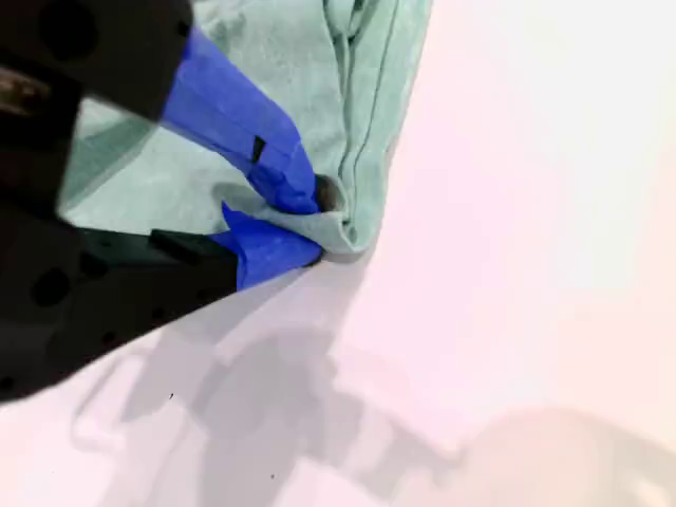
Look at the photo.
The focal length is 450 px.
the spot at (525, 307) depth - 12 cm
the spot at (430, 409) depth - 12 cm
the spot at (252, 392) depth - 14 cm
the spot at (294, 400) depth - 14 cm
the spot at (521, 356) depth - 11 cm
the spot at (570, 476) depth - 10 cm
